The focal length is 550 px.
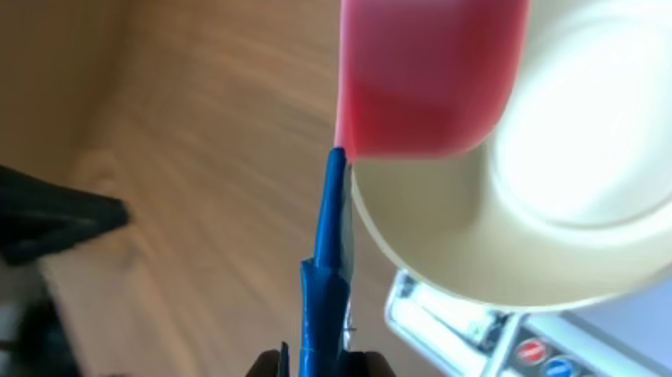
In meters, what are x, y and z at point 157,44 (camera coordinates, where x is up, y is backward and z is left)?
(0.190, -0.710, 0.236)

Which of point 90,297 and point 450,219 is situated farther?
point 90,297

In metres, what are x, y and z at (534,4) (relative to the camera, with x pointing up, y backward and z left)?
(0.087, -0.256, -0.093)

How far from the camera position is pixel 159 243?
1.933 ft

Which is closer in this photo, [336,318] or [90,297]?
[336,318]

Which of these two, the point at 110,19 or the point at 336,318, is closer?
the point at 336,318

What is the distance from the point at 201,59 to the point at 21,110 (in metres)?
0.382

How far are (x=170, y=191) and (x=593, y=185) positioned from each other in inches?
18.33

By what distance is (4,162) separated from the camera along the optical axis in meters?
0.822

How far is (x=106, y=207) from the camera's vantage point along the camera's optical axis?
0.245 meters

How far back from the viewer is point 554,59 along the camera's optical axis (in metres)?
0.249

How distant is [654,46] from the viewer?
0.716 ft

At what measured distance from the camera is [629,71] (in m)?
0.224

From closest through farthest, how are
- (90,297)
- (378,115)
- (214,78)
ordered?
(378,115) < (214,78) < (90,297)

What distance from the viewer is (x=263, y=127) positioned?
484 millimetres

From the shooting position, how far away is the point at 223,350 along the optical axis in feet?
1.516

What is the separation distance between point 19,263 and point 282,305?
19.9 centimetres

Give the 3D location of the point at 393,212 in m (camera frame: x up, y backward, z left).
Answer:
(-0.010, -0.237, -0.025)

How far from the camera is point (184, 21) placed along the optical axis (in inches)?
26.03

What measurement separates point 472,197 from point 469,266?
0.047 m

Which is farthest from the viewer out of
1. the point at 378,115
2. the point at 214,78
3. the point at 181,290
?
the point at 214,78

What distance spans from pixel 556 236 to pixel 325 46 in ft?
0.892
